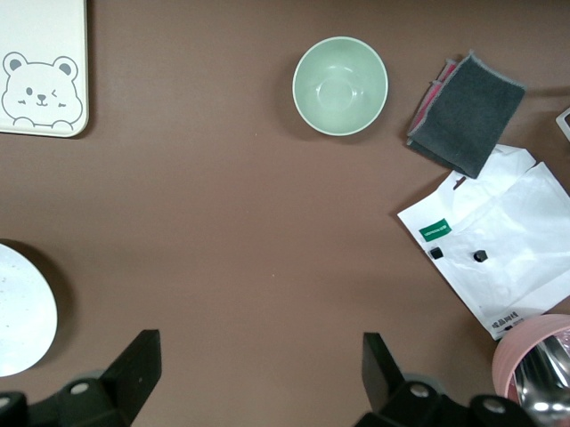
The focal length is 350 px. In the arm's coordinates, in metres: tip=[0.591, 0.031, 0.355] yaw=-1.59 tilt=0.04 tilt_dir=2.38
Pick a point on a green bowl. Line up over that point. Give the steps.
Green bowl: pixel (341, 77)
Where the gripper would land: (284, 219)
Error right in the picture ~ 0.081 m
Error up in the picture ~ 0.201 m
Picture right, in the arm's axes = (cos(yaw), sin(yaw)) = (cos(-1.59), sin(-1.59)) = (-0.019, -1.000)
Picture up, in the arm's axes = (-sin(yaw), cos(yaw)) = (1.000, -0.019)
Move = error right * picture right + error up * picture up = 0.081 * (-0.019, -1.000) + 0.201 * (1.000, -0.019) = (0.199, -0.085) m
New position = tip + move = (0.591, 0.031) + (0.199, -0.085) = (0.790, -0.054) m
Distance to move = sqrt(0.199**2 + (-0.085)**2) = 0.216 m
Lined up already (within 0.02 m)? 0.216 >= 0.02, so no
